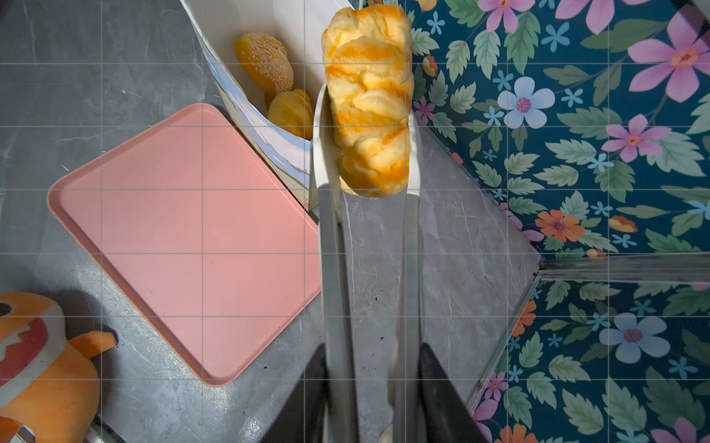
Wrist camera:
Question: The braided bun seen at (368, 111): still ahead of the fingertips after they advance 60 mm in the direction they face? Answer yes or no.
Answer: yes

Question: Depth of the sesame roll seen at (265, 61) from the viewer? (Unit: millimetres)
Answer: 344

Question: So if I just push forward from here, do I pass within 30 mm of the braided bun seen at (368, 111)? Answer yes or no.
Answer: no

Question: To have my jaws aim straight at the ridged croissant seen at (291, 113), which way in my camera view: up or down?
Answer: up

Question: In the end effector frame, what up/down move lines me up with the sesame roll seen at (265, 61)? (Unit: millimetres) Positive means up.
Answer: +109

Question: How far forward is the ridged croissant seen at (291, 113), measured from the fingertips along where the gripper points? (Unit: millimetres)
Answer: 331

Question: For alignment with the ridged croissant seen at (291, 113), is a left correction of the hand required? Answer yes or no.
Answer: yes

